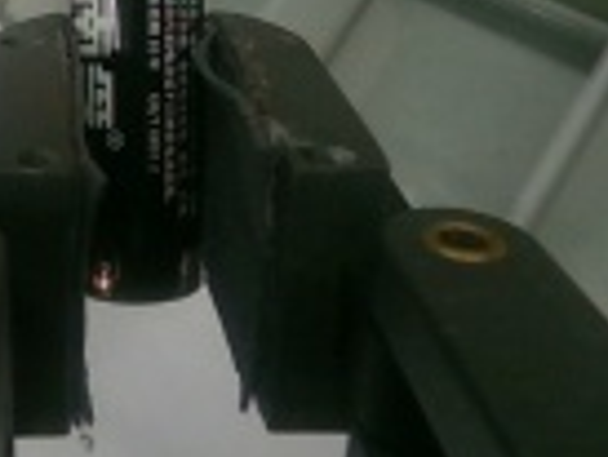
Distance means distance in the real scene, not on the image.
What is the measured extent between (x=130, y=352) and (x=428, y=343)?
0.13m

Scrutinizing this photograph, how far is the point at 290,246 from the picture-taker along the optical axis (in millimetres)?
78

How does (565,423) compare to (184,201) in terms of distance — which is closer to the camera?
(565,423)

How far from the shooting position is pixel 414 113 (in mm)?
199

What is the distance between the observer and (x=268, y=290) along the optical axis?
81 millimetres

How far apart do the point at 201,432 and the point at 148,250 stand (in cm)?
9.7

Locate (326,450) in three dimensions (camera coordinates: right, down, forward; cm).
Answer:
(0.3, 3.9, 18.4)

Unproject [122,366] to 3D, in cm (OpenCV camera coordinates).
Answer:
(-3.6, 2.7, 19.0)

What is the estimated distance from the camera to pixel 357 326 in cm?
8.3

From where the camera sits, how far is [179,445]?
18.5cm

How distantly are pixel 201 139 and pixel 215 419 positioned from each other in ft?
0.34

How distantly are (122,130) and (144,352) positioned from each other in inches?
4.17

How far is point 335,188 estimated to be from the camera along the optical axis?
0.08 m

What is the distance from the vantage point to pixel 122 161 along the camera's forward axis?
0.09 metres

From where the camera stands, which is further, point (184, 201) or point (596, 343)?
point (184, 201)

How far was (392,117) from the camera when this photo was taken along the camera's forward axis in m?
0.20

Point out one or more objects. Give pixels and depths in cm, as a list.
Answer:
- battery [135,42]: 8.8 cm
